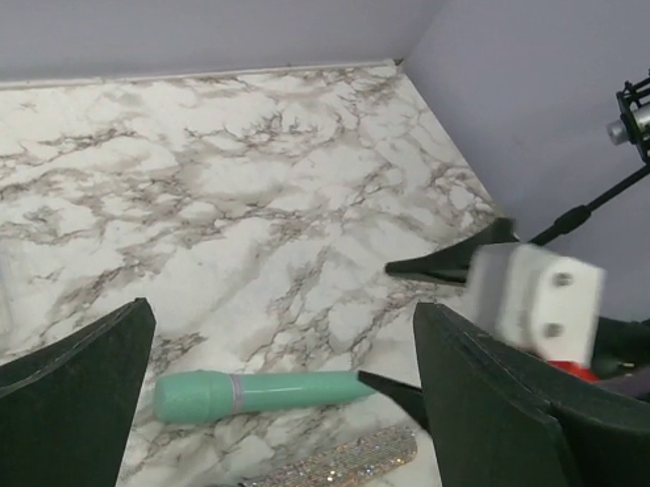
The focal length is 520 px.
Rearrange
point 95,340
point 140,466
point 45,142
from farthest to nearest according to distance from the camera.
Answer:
point 45,142
point 140,466
point 95,340

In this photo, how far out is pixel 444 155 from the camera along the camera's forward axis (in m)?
0.854

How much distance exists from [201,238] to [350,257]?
189 millimetres

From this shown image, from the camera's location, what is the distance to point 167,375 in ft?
1.419

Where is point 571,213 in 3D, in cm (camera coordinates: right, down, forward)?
(32.3, -3.9, 68.4)

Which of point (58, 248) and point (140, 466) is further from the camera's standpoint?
point (58, 248)

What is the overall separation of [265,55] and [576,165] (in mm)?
491

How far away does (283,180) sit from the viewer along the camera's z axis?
0.654 meters

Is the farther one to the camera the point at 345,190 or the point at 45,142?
the point at 345,190

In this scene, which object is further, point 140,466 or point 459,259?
point 140,466

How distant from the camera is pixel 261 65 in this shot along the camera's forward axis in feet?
2.434

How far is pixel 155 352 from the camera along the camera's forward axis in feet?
1.542

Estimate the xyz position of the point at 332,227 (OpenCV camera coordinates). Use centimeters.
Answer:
(0.9, -2.1, 65.5)

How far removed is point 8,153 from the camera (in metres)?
0.496

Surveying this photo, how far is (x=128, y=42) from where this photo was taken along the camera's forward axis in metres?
0.584

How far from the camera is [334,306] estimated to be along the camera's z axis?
0.595 m

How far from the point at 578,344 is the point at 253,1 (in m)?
0.579

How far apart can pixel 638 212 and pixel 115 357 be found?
79.7cm

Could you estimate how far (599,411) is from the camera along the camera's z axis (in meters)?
0.073

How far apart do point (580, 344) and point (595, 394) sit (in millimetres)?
124

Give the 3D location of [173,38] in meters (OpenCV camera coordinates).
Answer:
(-0.182, -0.245, 0.613)

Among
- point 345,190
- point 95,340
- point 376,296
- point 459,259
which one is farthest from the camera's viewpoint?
point 345,190

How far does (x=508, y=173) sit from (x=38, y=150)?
69.6 centimetres
